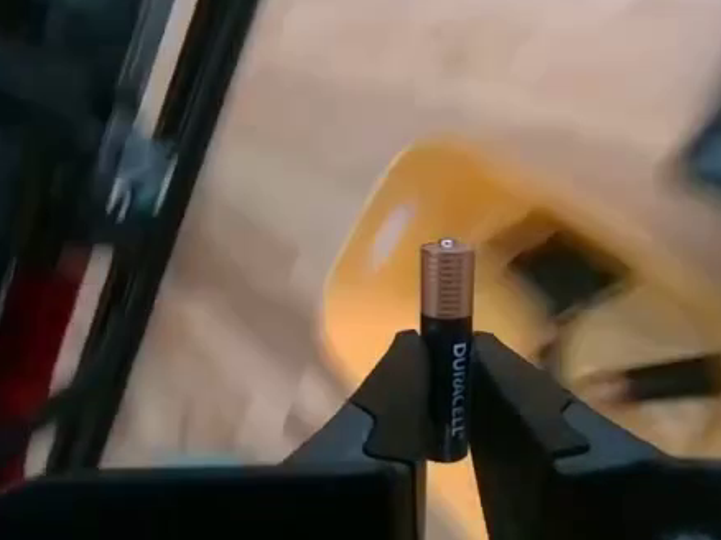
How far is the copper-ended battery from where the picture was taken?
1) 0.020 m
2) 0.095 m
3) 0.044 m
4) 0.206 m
2)
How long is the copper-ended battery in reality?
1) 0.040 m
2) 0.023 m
1)
